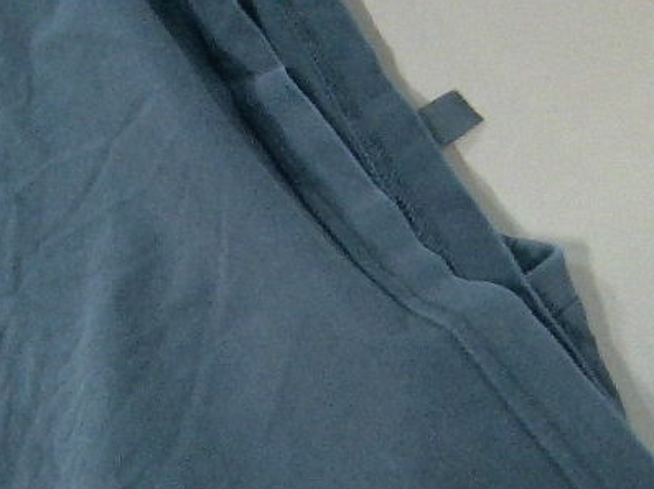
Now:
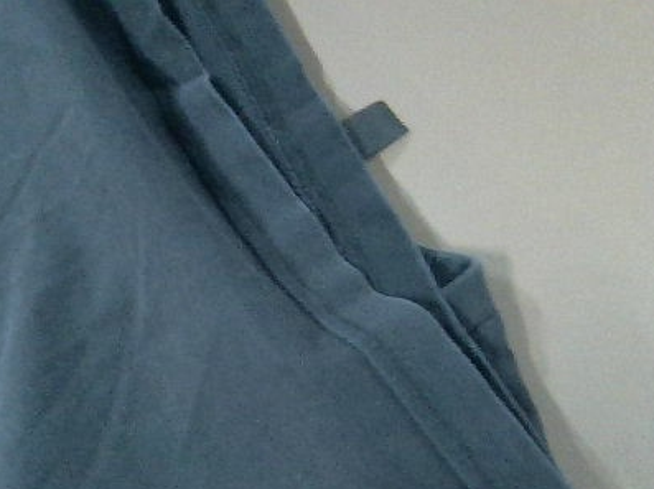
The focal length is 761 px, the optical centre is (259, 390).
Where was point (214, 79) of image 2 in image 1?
[291, 71]
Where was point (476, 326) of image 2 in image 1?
[560, 311]
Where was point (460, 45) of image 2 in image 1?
[533, 34]
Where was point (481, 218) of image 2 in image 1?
[560, 203]
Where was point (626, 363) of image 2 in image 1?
out of view
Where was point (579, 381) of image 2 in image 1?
out of view
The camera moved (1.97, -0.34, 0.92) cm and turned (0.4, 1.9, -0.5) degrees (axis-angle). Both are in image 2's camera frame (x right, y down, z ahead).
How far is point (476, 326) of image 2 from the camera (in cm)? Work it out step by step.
In image 1: (560, 311)
Lens distortion: small
Without the rotation = (560, 311) rotated by (-0.4, -1.9, 0.5) degrees = (532, 320)
Parallax in x = 532 - 476 = 56 px
Pixels from centre = 532 - 259 = 273 px
Depth = (focal length · move right - pixels from centre · move ahead) / parallax = (761 · 1.97 - 273 · 0.92) / 56 = (1499.17 - 251.16) / 56 = 1248.01 / 56 = 22.3 cm
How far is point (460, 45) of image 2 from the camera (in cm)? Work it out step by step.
In image 1: (533, 34)
Lens distortion: small
Without the rotation = (533, 34) rotated by (-0.4, -1.9, 0.5) degrees = (507, 47)
Parallax in x = 507 - 460 = 47 px
Pixels from centre = 507 - 259 = 248 px
Depth = (focal length · move right - pixels from centre · move ahead) / parallax = (761 · 1.97 - 248 · 0.92) / 47 = (1499.17 - 228.16) / 47 = 1271.01 / 47 = 27.0 cm
